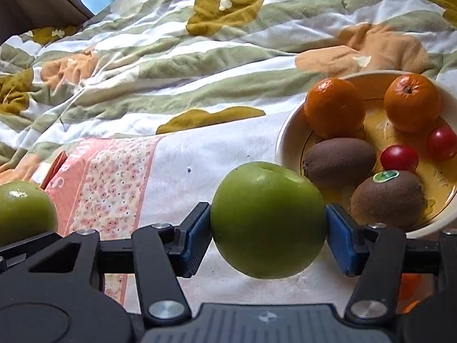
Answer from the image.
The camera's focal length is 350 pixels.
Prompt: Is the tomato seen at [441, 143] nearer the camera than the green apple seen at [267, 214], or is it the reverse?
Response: green apple

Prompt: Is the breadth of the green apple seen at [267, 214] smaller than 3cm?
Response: Nope.

